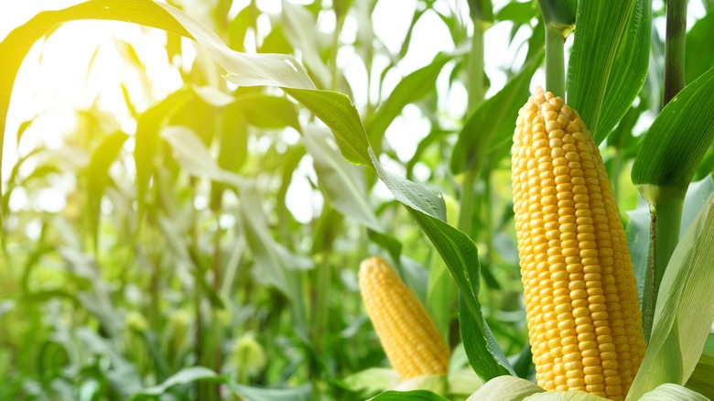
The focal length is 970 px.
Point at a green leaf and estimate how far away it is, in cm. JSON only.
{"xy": [271, 253], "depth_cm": 125.2}
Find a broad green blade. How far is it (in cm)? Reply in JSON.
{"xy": [492, 122], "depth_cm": 88.9}
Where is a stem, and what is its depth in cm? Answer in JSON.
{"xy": [660, 244], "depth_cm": 72.3}
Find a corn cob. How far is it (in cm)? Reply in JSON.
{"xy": [401, 322], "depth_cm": 92.9}
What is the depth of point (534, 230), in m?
0.718
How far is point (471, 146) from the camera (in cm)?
91.3
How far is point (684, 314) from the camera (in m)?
0.674
